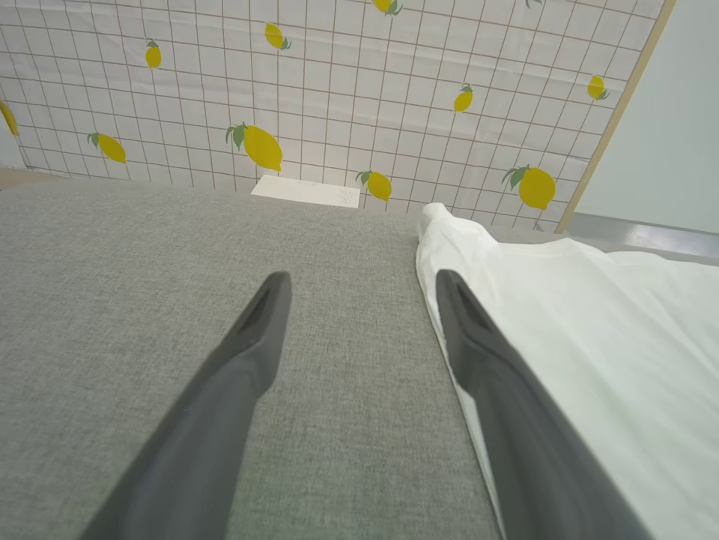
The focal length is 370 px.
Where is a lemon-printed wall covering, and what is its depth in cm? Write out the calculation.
Position in the image: (425, 102)
Endpoints: (13, 115), (610, 115)
Apparent size = 610 − 13 = 597 px
True size ≈ 118.6 cm
Depth = focal length × true size ÷ apparent size = 370 × 118.6 ÷ 597 = 73.5 cm
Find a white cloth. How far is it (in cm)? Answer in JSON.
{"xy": [674, 349], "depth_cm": 18.9}
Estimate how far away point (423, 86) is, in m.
0.66
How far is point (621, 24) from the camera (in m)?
0.57
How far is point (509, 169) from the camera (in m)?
0.73
